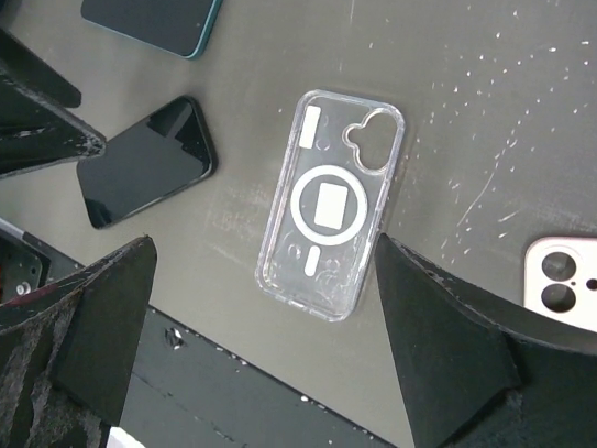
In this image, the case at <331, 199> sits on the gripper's right.
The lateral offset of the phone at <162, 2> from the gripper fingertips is 0.090 m left.
